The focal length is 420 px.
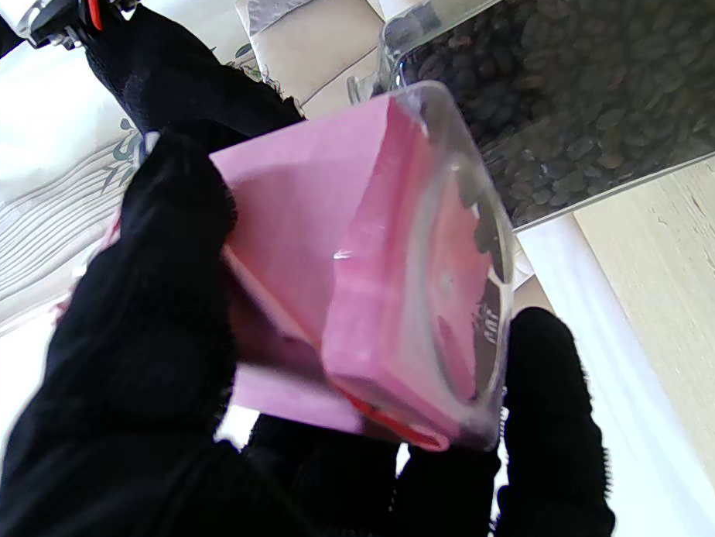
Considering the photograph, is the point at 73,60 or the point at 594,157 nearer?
the point at 594,157

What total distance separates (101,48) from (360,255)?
208 mm

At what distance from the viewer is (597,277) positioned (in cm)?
46.7

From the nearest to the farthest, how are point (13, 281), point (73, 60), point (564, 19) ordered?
point (564, 19) → point (13, 281) → point (73, 60)

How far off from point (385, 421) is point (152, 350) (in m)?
0.043

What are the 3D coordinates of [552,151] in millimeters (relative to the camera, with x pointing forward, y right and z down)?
(164, 73, -44)

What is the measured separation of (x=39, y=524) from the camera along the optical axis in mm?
44

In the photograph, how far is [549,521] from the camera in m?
0.096

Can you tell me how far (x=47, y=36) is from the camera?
19.6 centimetres

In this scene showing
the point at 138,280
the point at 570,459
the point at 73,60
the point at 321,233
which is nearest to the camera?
the point at 138,280

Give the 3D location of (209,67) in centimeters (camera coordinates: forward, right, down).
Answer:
(20.9, -7.4, -10.1)

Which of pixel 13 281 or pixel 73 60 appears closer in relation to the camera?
pixel 13 281

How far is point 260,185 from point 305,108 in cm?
58.5

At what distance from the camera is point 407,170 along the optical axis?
0.264ft

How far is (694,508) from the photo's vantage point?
15.70 inches

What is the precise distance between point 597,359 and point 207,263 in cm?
48.1

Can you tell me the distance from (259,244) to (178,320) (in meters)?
0.028

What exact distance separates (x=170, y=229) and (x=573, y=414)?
0.334 feet

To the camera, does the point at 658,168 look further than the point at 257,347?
Yes

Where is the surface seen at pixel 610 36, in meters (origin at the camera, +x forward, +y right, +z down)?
(0.151, 0.086, -0.079)

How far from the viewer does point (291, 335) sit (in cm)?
7.8

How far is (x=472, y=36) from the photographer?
0.533 feet

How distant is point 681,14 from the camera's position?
14.4cm
